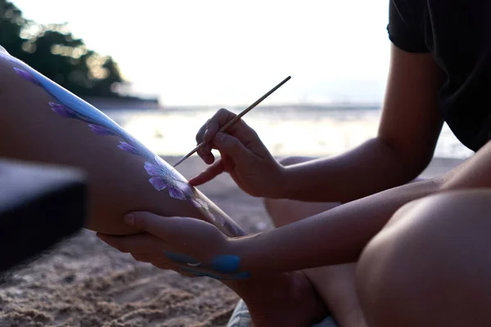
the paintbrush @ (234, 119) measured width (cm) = 0.5
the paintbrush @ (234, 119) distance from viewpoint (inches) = 33.0
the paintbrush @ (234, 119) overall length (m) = 0.170
